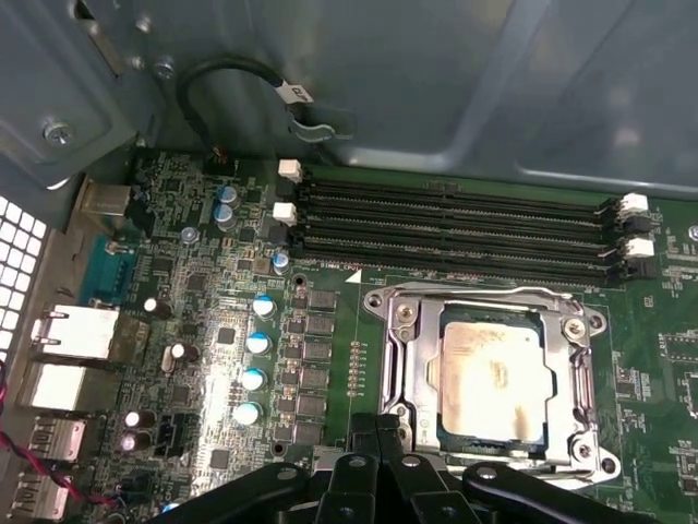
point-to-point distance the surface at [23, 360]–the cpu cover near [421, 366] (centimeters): 13.7
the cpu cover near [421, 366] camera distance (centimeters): 16.8
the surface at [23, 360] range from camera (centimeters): 13.9
